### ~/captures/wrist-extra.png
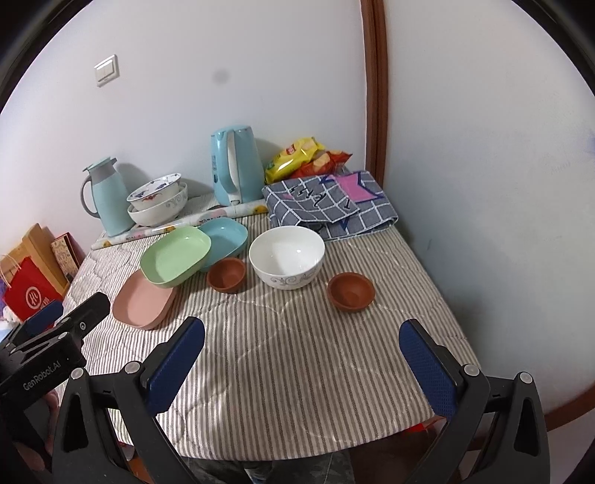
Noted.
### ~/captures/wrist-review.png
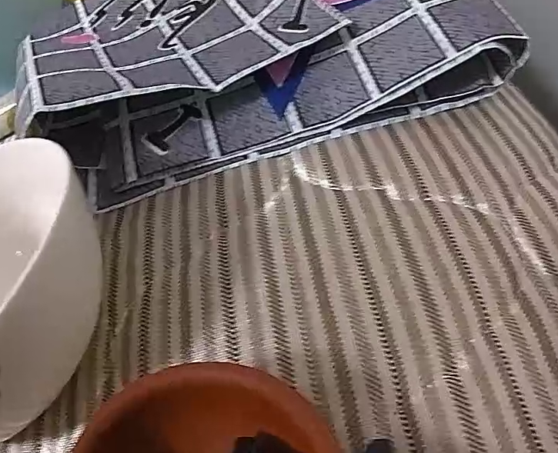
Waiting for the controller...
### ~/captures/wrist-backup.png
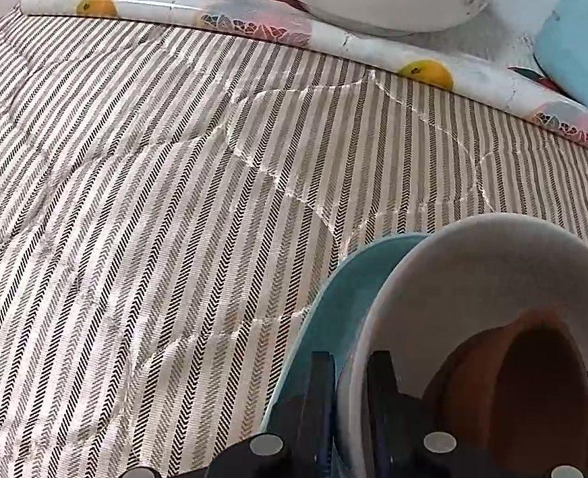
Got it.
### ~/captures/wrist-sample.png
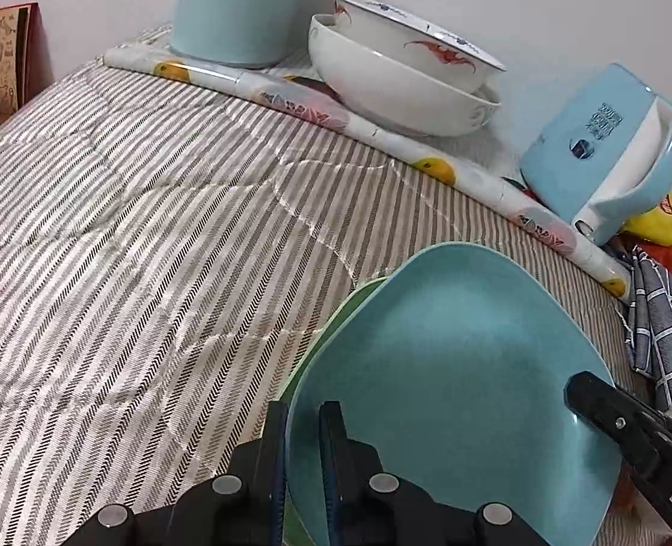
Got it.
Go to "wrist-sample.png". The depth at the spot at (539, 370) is 15 cm.
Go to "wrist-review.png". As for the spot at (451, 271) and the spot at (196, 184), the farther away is the spot at (196, 184).
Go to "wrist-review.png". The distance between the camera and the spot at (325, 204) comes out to 19 cm.
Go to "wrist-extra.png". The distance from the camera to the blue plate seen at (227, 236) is 48 cm.
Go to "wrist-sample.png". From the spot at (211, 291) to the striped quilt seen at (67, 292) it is 8 cm.
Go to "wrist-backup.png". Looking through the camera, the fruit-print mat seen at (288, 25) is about 25 cm away.
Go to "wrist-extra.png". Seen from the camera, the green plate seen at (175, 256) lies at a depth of 41 cm.
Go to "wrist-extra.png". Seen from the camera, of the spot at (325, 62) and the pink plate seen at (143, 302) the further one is the spot at (325, 62).
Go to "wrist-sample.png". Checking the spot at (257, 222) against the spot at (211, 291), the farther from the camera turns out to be the spot at (257, 222).
